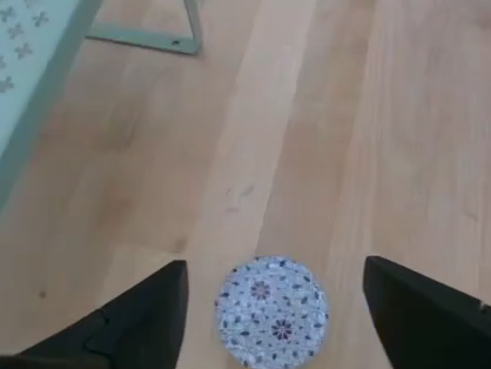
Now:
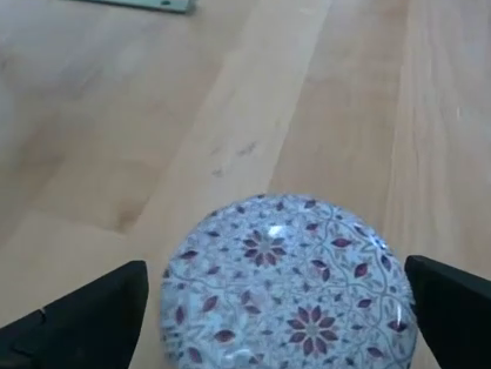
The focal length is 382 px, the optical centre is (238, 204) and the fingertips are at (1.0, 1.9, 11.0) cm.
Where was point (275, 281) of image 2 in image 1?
[265, 308]
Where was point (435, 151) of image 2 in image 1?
[369, 187]
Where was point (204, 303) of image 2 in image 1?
[235, 319]
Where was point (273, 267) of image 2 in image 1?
[264, 301]
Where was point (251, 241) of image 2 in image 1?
[254, 287]
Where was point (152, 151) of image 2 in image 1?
[187, 193]
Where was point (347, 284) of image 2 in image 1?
[297, 308]
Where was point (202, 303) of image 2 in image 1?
[234, 319]
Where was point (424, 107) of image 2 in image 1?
[368, 149]
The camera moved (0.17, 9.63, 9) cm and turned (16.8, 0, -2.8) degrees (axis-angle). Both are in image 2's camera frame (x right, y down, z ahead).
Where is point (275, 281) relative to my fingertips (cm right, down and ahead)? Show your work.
Same point in image 1: (265, 308)
Lens distortion: small
Corrected for the turn = (265, 308) rotated by (-16.8, 0, 2.8) degrees = (260, 444)
Shift in y = 444 - 281 = 163 px
Pixels from centre = 444 - 204 = 240 px
Depth = (focal length · move down - pixels from centre · move ahead) / shift = (382 · 9.63 - 240 · 9) / 163 = (3678.66 - 2160) / 163 = 1518.66 / 163 = 9.3 cm
Right of the camera = (x - centre x) · depth / focal length = (275 - 238) · 9.3 / 382 = 0.9 cm
Down from the camera = (y - centre y) · depth / focal length = (281 - 204) · 9.3 / 382 = 1.9 cm
Offset = (right, down, depth) - fingertips = (0.9, 1.9, 9.3) - (1.0, 1.9, 11.0) = (-0.1, 0.0, -1.7) cm
Is that point where the fingertips would close? yes
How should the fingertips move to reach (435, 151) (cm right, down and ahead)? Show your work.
Same point in image 1: (369, 187)
Lens distortion: small
Corrected for the turn = (369, 187) rotated by (-16.8, 0, 2.8) degrees = (371, 308)
Shift in y = 308 - 151 = 157 px
Pixels from centre = 308 - 204 = 104 px
Depth = (focal length · move down - pixels from centre · move ahead) / shift = (382 · 9.63 - 104 · 9) / 157 = (3678.66 - 936) / 157 = 2742.66 / 157 = 17.5 cm
Right of the camera = (x - centre x) · depth / focal length = (435 - 238) · 17.5 / 382 = 9.0 cm
Down from the camera = (y - centre y) · depth / focal length = (151 - 204) · 17.5 / 382 = -2.4 cm
Offset = (right, down, depth) - fingertips = (9.0, -2.4, 17.5) - (1.0, 1.9, 11.0) = (8.0, -4.3, 6.5) cm
Is that point where the fingertips would close? no
